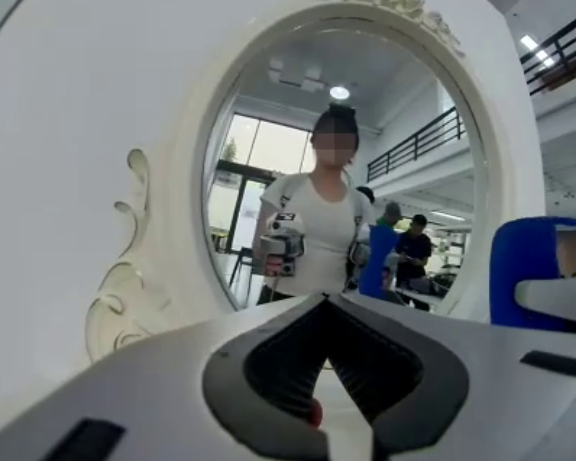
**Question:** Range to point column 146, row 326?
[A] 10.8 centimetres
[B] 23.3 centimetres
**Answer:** B

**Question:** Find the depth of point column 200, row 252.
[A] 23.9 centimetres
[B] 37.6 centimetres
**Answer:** A

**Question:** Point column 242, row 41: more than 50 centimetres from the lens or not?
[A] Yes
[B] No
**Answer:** B

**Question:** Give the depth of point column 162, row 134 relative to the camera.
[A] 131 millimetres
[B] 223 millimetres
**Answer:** B

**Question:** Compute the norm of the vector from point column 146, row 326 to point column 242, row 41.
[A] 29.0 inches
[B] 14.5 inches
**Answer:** B

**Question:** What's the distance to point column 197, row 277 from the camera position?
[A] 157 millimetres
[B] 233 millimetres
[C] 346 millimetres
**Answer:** B

